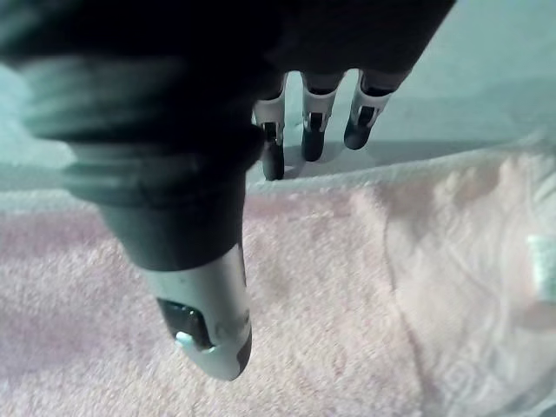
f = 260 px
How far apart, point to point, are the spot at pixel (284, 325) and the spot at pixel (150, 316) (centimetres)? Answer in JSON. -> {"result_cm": 8.6}
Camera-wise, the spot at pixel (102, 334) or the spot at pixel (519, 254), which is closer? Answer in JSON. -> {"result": "spot at pixel (102, 334)"}
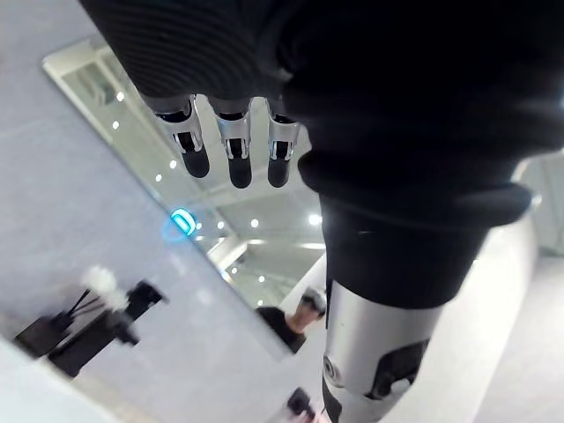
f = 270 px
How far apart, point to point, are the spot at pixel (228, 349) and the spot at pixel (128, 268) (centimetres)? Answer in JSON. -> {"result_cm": 32.2}
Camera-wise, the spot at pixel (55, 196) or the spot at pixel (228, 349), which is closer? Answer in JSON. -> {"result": "spot at pixel (55, 196)"}
